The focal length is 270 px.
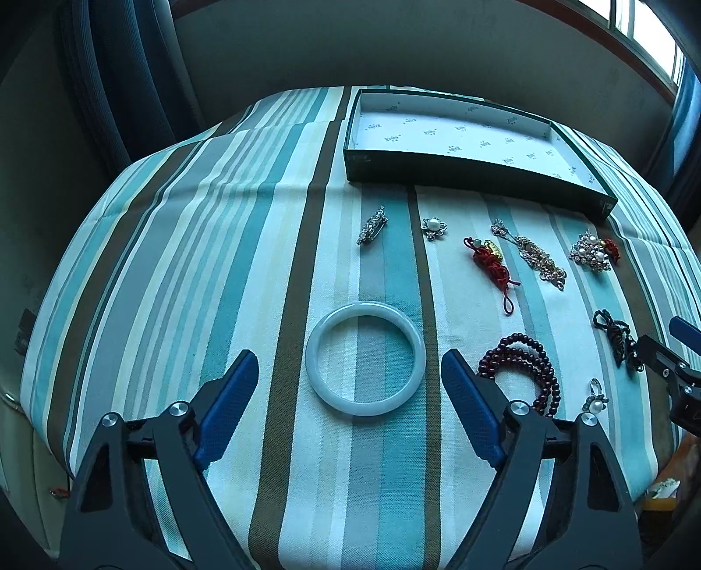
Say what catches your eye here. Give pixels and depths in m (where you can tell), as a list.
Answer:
- pale jade bangle (365, 358)
- empty dark green tray (473, 168): 0.216 m
- red knot charm (491, 262): 0.184 m
- dark red bead bracelet (522, 367)
- small ring (595, 397)

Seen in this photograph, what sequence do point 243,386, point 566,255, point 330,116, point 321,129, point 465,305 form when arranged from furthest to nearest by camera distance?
point 330,116 > point 321,129 > point 566,255 > point 465,305 > point 243,386

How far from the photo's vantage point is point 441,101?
1.089 feet

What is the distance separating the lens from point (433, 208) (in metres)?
0.228

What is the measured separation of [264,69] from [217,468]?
3.064 ft

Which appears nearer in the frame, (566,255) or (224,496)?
(224,496)

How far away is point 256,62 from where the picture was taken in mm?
580

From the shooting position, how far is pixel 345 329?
0.171 meters

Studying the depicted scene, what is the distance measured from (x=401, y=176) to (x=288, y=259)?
13.1 cm

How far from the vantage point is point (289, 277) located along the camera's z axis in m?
0.194

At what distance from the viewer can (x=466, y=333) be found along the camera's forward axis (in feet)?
0.537

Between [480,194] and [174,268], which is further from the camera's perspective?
[480,194]

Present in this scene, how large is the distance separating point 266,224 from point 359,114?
0.243 metres

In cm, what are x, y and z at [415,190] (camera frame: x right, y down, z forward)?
(6.2, -9.0, 24.1)

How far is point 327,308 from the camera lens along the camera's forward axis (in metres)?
0.179

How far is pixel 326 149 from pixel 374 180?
0.303 ft

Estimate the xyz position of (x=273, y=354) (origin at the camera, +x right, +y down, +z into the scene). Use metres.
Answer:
(-0.049, 0.044, 0.163)

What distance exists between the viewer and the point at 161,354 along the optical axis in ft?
0.527
